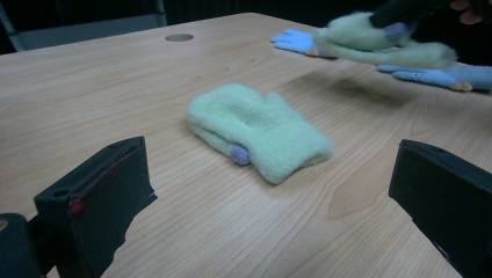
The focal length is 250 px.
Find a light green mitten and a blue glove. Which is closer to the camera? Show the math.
Light green mitten: pixel (248, 124), depth ≈ 19.9 cm
Blue glove: pixel (463, 78), depth ≈ 28.7 cm
Depths: 19.9 < 28.7
Closer to the camera: light green mitten
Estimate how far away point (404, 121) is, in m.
0.238
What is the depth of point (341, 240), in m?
0.140
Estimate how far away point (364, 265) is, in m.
0.129
